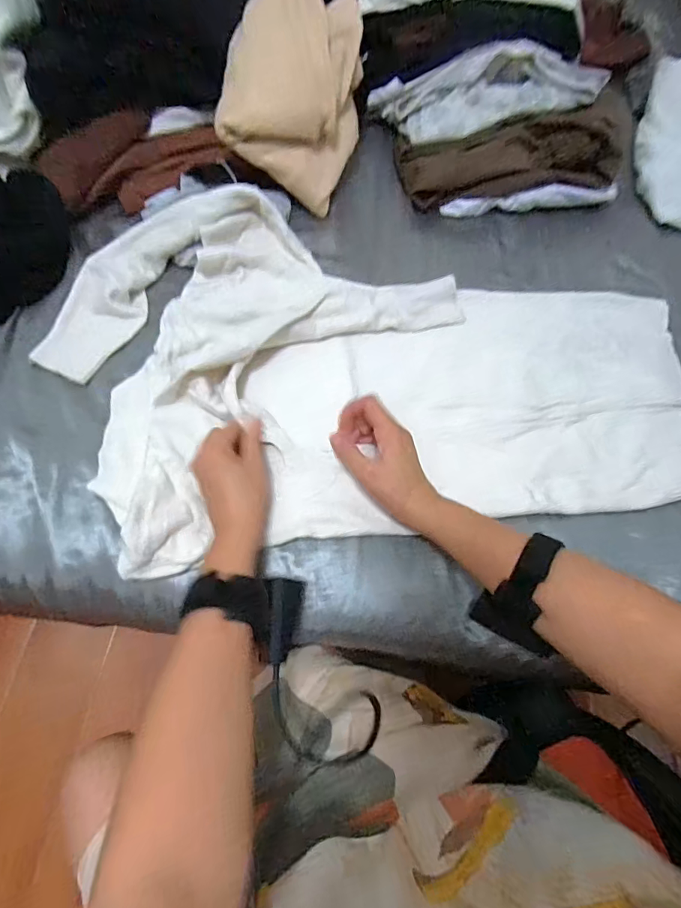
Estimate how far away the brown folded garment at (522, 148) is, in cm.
60.4
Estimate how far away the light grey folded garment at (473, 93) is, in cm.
60.9
